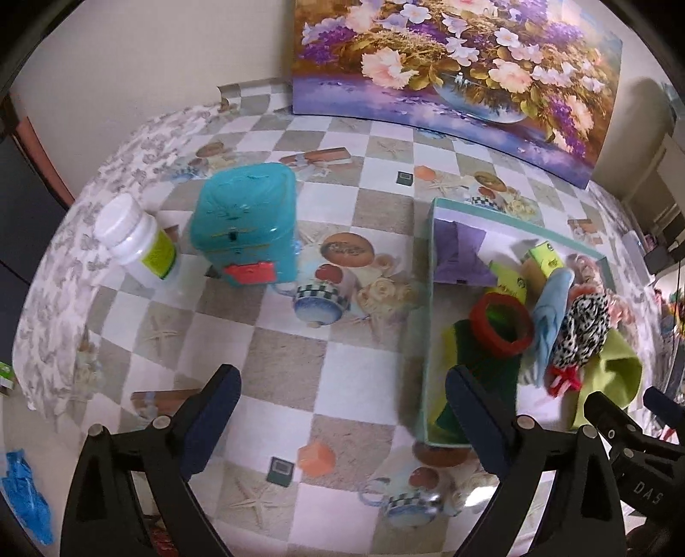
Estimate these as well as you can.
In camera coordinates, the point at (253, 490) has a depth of 16.3 cm.
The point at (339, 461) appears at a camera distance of 17.7 cm.
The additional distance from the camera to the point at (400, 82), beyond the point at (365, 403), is 10.8 cm.
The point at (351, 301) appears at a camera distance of 23.5 cm.
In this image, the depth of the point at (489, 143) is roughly 34.2 cm.
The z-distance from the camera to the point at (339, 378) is 20.6 cm.
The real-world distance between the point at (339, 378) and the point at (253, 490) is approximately 12.5 cm.
